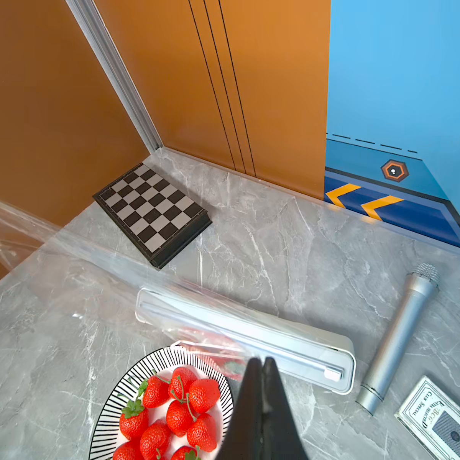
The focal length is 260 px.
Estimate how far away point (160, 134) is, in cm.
86.6
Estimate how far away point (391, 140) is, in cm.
44.7
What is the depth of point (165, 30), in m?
0.56
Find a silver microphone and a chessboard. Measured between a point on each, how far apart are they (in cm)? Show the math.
Silver microphone: pixel (421, 285), depth ≈ 41.0 cm
Chessboard: pixel (152, 211), depth ≈ 62.4 cm
Difference across the image ≈ 53.0 cm
Depth difference = 62.4 - 41.0 = 21.4 cm
Distance = √(difference across the image² + depth difference²) = √(53.0² + 21.4²) = 57.2 cm
